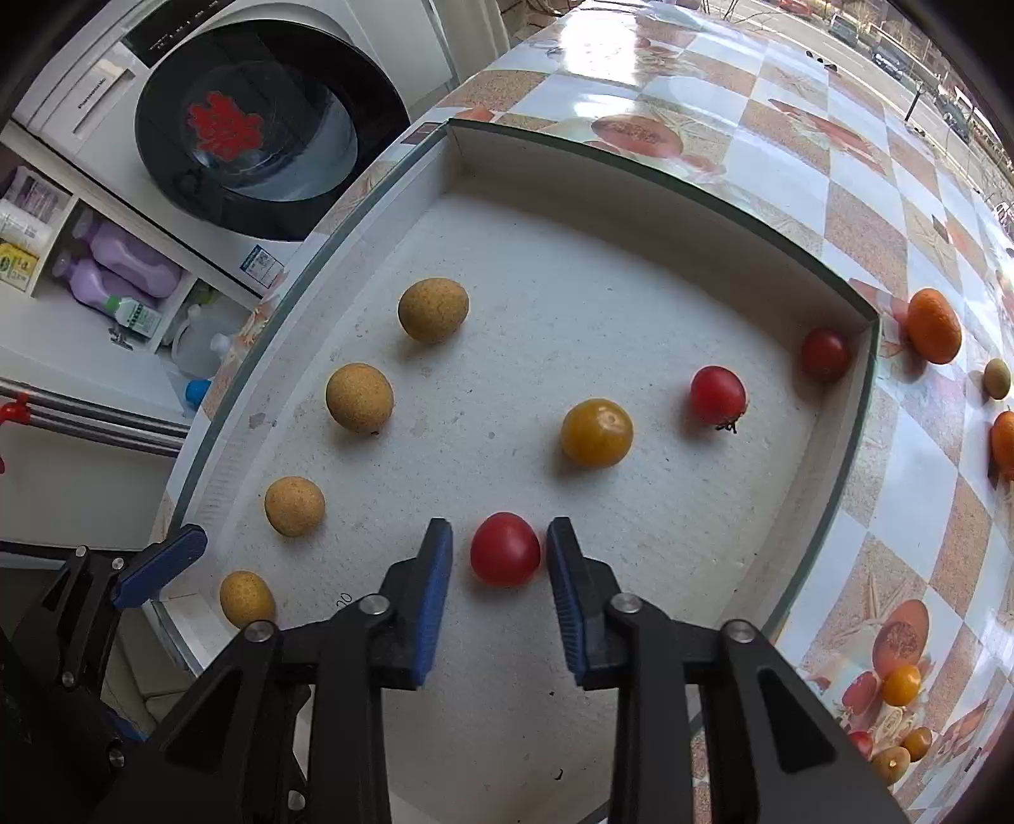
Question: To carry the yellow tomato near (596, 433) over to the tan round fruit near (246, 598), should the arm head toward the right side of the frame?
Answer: No.

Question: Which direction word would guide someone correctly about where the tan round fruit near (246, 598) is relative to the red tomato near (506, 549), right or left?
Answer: Left.

